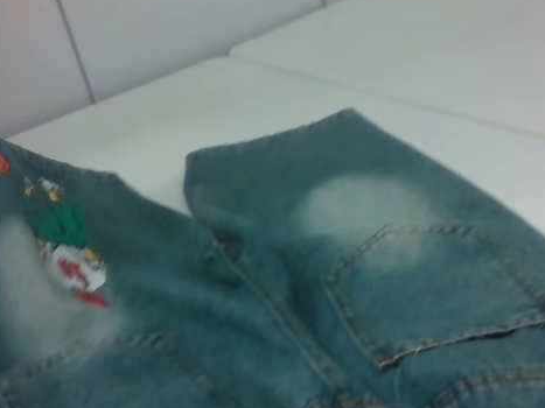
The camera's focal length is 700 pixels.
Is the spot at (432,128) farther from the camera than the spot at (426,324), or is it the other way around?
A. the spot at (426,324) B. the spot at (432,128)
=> B.
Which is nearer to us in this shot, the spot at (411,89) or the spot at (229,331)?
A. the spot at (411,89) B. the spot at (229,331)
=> B.
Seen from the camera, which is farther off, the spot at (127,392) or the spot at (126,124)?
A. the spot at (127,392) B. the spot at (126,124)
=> B.
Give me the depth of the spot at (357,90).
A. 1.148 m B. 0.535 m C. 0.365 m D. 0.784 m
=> D.
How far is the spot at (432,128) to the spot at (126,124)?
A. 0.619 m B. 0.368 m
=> B.
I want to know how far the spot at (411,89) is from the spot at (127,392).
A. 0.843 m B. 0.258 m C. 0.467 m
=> C.
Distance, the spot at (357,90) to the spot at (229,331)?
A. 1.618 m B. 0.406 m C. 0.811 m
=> B.
